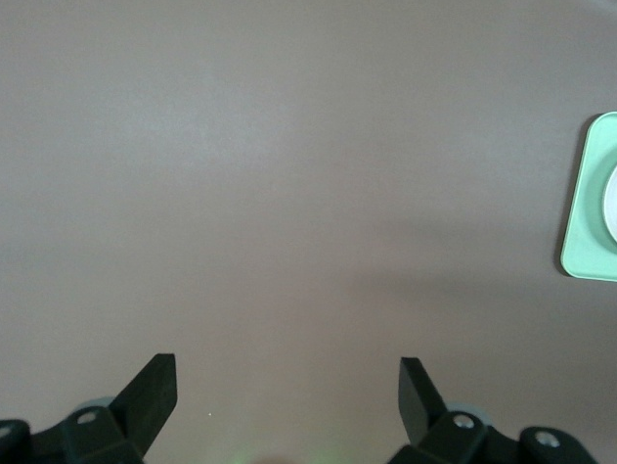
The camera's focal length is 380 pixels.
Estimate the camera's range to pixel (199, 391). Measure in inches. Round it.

Roughly 27in from the viewpoint.

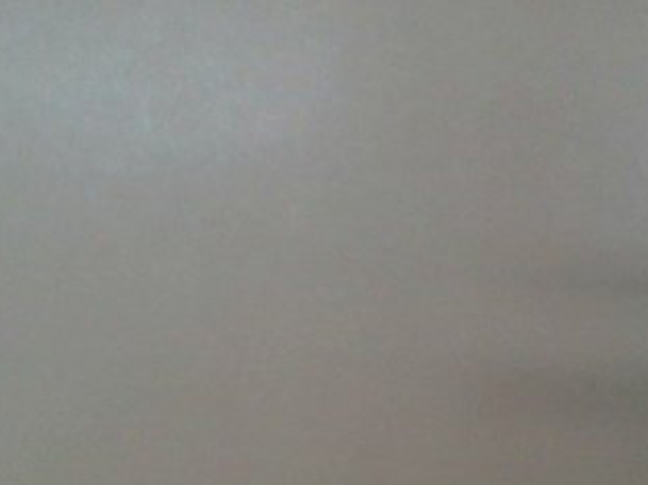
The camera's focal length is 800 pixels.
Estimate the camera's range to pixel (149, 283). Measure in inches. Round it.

Roughly 26in from the viewpoint.

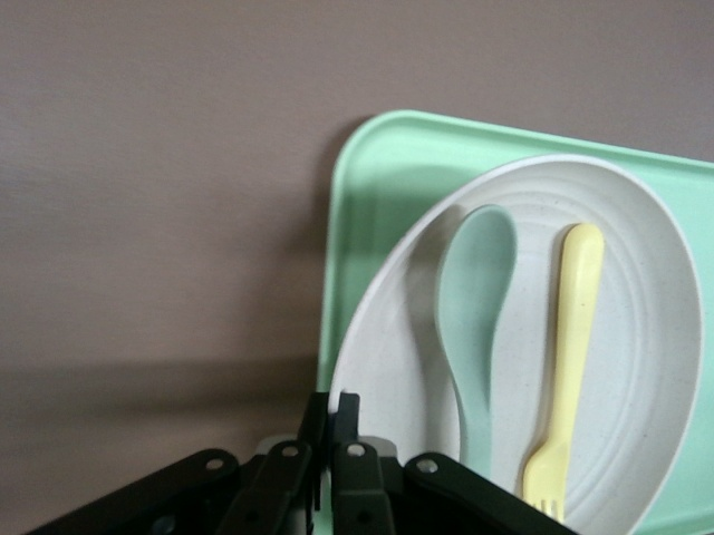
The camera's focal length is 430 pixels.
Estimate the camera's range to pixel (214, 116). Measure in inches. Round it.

Roughly 7in from the viewpoint.

